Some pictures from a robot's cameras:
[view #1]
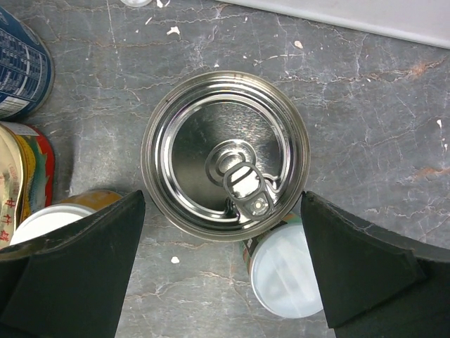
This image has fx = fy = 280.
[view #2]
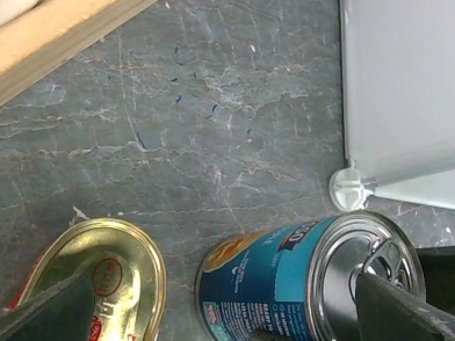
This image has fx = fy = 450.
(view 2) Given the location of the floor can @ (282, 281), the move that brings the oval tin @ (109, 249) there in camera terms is 3 inches right, 1 inch down and 0 inches back.
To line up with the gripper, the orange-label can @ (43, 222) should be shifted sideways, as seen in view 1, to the right.
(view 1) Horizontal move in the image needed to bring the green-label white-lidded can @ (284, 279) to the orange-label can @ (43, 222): left.
